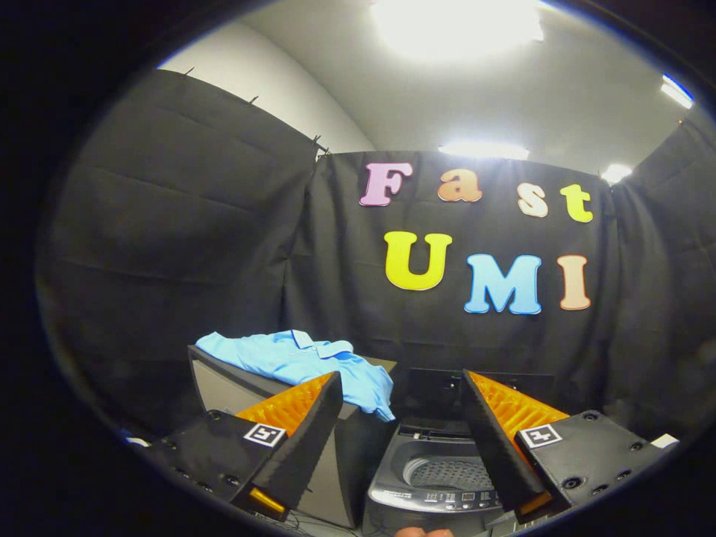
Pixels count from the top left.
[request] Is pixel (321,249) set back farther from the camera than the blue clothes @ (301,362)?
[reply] yes
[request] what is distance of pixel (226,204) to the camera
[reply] 90.4 cm
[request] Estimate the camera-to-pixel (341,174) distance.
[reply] 132.5 cm
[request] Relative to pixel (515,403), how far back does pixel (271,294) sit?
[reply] 104.0 cm
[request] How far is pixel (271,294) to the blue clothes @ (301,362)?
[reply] 78.5 cm
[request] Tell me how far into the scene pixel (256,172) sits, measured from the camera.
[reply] 103.0 cm
